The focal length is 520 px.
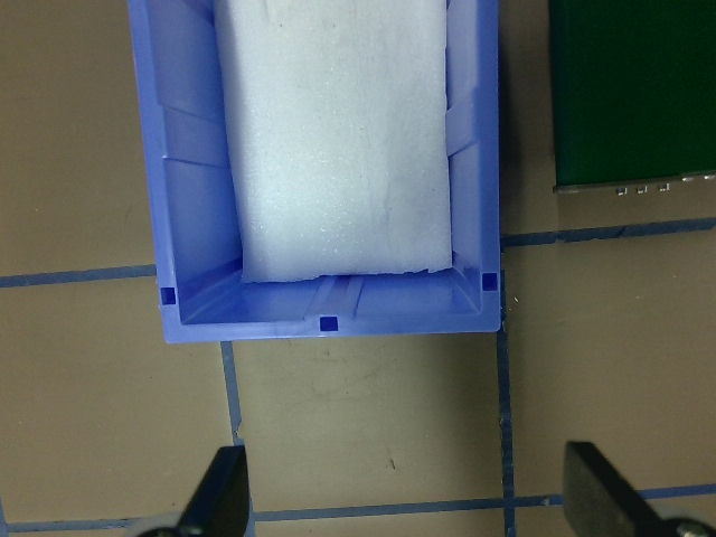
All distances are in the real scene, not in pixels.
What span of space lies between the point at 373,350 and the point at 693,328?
0.896ft

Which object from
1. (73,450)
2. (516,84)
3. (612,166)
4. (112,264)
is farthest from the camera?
(73,450)

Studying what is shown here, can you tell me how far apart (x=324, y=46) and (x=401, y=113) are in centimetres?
7.4

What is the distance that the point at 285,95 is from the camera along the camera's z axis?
1.277 feet

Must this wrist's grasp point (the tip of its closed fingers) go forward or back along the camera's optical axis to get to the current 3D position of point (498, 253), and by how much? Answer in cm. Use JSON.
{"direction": "forward", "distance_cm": 13.8}

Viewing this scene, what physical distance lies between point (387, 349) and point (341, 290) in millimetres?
104

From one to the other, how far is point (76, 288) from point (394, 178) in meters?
0.293

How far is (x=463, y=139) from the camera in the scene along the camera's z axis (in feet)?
1.057

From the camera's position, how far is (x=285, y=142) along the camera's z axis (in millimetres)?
395

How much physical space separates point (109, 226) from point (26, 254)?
8.0cm

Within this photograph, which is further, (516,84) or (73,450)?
(73,450)

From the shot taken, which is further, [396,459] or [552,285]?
[396,459]

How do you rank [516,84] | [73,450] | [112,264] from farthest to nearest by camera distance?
[73,450], [112,264], [516,84]

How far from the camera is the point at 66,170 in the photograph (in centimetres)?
43.8

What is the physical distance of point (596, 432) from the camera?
458mm

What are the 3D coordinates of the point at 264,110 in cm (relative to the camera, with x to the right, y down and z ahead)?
(-7.3, -12.1, 39.1)

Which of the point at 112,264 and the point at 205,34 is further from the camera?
the point at 112,264

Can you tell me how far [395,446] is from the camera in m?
0.467

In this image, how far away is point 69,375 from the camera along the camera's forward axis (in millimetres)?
467

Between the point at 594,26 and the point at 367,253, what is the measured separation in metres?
0.219

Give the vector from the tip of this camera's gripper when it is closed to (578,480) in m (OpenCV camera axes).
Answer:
(0.044, -0.003, -0.026)

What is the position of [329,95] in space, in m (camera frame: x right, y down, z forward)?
(-0.024, -0.131, 0.388)

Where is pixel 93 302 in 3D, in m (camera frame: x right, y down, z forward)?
(-0.235, 0.028, 0.455)

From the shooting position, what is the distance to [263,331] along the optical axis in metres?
0.313

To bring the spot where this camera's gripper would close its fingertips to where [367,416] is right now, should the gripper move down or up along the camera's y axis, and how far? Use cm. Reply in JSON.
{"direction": "down", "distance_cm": 7.3}

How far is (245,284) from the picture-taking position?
0.412 metres

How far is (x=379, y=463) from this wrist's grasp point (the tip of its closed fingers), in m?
0.331
